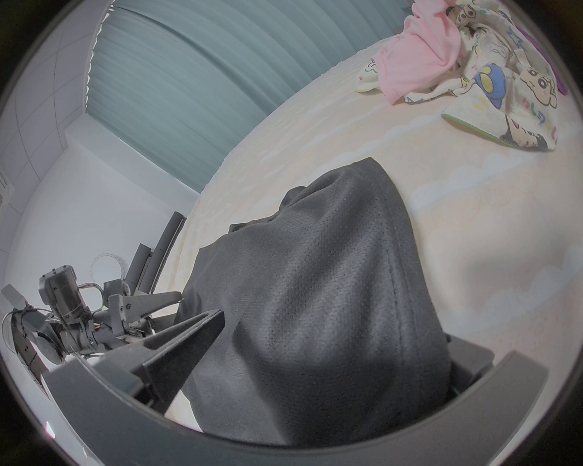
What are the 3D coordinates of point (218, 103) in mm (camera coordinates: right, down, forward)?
(-682, -1225, 1133)

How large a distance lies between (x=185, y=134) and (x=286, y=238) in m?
2.117

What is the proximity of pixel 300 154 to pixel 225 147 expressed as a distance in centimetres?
178.5

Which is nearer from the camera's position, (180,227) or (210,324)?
(210,324)

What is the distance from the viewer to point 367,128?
0.471 ft

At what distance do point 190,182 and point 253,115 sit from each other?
1.484m

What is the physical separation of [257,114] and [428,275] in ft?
5.490

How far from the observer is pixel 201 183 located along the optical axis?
6.889 feet

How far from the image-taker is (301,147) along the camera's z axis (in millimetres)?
229

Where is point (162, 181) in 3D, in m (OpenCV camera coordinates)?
(-1.874, -0.764, 1.833)

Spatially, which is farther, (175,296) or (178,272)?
(178,272)

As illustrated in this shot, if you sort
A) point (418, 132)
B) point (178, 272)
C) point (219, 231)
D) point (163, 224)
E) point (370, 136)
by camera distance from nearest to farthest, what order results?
1. point (418, 132)
2. point (370, 136)
3. point (219, 231)
4. point (178, 272)
5. point (163, 224)

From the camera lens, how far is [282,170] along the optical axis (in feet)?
0.765

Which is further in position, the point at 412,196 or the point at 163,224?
the point at 163,224

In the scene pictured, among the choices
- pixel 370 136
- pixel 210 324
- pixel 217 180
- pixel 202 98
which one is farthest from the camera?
pixel 202 98

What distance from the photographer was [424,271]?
0.063 m

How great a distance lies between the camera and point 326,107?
260mm

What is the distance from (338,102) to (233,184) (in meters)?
0.333

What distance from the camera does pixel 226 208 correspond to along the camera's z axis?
13.54 inches

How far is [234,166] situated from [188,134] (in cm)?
151.3

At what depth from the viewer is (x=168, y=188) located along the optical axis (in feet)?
6.237

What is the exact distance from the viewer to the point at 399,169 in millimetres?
97

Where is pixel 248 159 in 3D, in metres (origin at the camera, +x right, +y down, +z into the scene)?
(-0.138, -0.239, 0.469)
